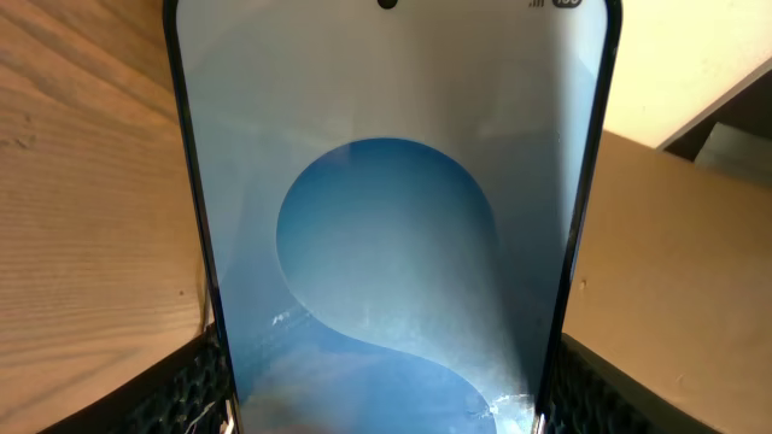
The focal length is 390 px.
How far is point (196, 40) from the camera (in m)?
0.068
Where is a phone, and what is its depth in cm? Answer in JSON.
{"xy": [392, 119], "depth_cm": 7.2}
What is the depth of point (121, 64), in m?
0.211
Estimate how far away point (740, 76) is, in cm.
46.5
